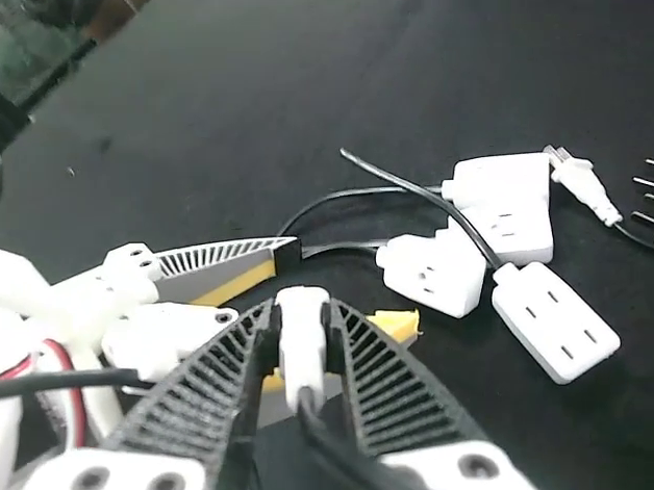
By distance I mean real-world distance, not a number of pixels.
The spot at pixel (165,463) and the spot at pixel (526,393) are 18 centimeters apart.
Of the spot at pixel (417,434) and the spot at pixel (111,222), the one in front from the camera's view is the spot at pixel (417,434).
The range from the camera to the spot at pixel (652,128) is 24 centimeters.
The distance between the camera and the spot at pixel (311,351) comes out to 12 centimeters.
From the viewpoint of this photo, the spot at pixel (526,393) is 21 centimeters away.
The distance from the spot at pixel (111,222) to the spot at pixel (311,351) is 30 centimeters.
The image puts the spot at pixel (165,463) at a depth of 7 centimeters.
